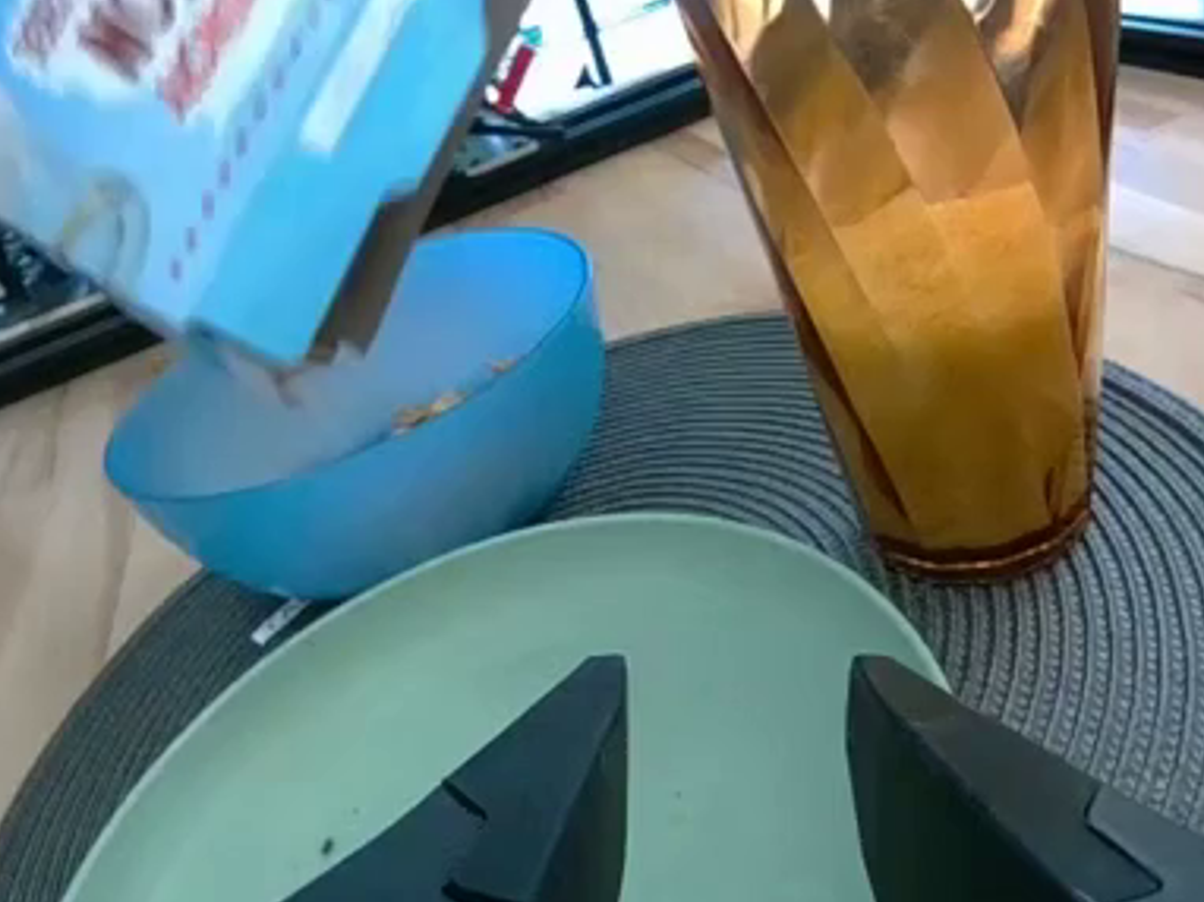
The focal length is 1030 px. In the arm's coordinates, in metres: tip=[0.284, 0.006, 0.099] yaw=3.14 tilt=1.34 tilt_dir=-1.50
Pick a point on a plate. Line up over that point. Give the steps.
Plate: at (449, 733)
Where the gripper would land: below the image
Gap right in the image ≈ -0.096 m
Gap up in the image ≈ 0.112 m
Image right, in the arm's axes = (cos(yaw), sin(yaw)) = (cos(3.14), sin(3.14)) = (-1.000, 0.002)
Image up, in the arm's axes = (-sin(yaw), cos(yaw)) = (-0.002, -1.000)
Move = gap right × image right + gap up × image up = -0.096 × (-1.000, 0.002) + 0.112 × (-0.002, -1.000) = (0.096, -0.112) m
Target = tip + move = (0.284, 0.006) + (0.096, -0.112) = (0.380, -0.106) m
Length of the move = √(0.096² + (-0.112)²) = 0.148 m
Already lined up (within 0.02 m)? 0.148 ≥ 0.02, so no
